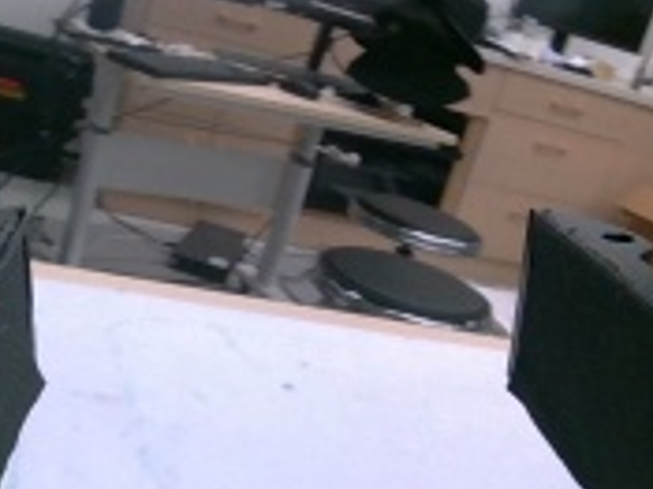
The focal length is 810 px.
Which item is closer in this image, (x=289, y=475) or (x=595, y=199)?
(x=289, y=475)

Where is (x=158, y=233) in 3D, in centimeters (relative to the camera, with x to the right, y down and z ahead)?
(-56.4, -3.8, 265.9)

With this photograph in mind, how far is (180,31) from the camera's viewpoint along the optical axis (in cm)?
261.9

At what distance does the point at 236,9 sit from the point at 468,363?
7.607ft

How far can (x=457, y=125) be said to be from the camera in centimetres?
319.5

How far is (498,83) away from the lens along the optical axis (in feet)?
10.205

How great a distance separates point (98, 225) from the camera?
2.561m

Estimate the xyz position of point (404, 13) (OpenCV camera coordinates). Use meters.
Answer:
(0.164, -0.506, 1.805)

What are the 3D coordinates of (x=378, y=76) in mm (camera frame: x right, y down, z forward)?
(110, -380, 1862)

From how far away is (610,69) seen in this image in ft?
11.549

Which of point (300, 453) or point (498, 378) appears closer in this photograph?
point (300, 453)

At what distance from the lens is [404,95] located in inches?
73.32

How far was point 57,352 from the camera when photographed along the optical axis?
388mm

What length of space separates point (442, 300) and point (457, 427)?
1029 millimetres

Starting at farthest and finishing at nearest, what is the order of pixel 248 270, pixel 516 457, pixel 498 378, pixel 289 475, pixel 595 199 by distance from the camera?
pixel 595 199 → pixel 248 270 → pixel 498 378 → pixel 516 457 → pixel 289 475

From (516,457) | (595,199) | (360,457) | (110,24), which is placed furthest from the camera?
(595,199)

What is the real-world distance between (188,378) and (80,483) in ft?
0.369

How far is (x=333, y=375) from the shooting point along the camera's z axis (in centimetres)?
46.8

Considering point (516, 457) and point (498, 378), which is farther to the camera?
point (498, 378)

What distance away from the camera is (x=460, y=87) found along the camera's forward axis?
72.93 inches

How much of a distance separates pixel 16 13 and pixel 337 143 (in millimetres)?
1293

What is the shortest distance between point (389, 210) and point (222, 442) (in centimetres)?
163.5

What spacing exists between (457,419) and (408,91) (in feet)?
4.796
